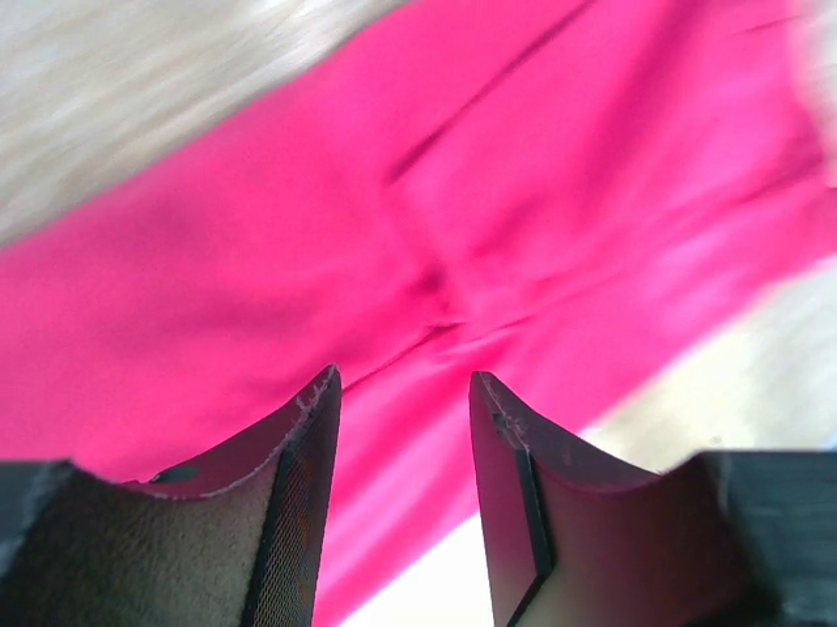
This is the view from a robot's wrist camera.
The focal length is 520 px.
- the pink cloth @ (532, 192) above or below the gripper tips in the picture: above
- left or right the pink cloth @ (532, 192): right
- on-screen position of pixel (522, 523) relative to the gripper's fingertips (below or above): below
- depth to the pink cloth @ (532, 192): 0.21 meters
